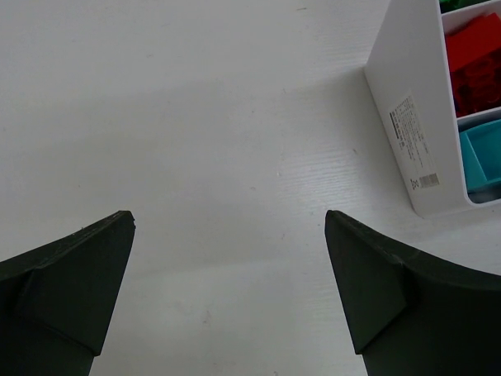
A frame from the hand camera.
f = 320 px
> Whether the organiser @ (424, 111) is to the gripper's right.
Yes.
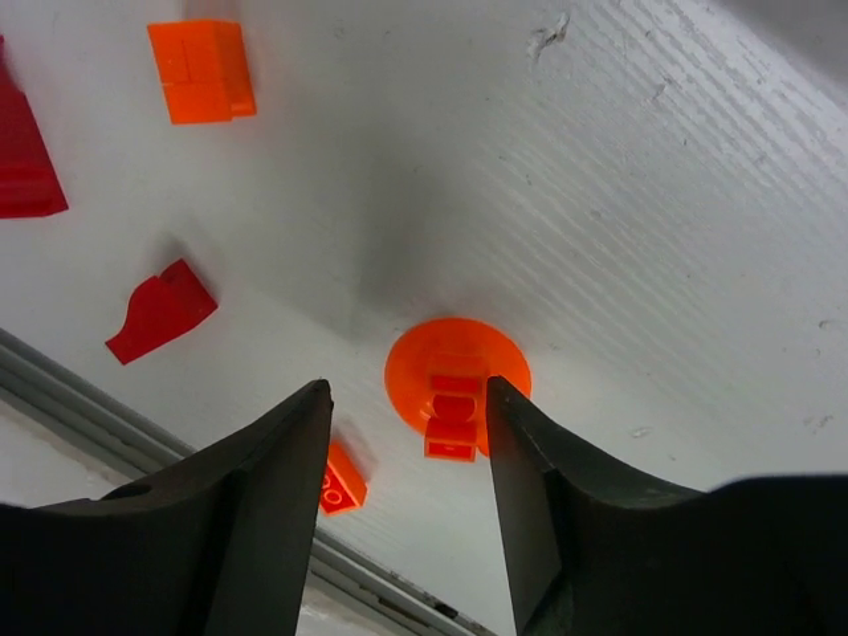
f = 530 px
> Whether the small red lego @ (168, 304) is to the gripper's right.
No.
